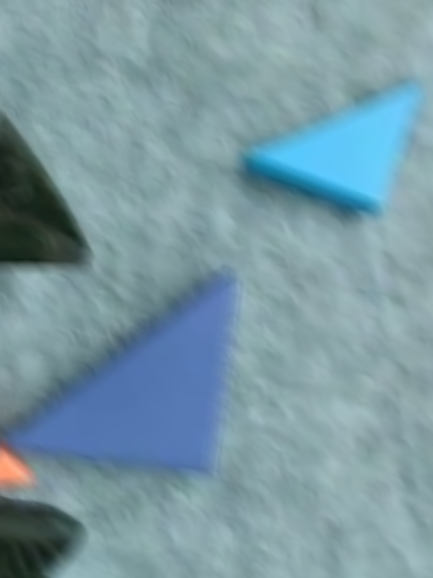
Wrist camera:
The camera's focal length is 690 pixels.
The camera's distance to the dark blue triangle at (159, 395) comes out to 15.3 cm.
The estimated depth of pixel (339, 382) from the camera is 16.7 cm.
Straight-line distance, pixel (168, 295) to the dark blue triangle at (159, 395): 2.6 cm.
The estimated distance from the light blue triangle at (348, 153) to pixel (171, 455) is 8.2 cm.
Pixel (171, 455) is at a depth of 15.2 cm.
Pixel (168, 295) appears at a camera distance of 16.6 cm.
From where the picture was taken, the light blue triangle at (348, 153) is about 16.5 cm away.
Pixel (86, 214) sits 16.6 cm from the camera.
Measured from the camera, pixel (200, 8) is 17.6 cm away.
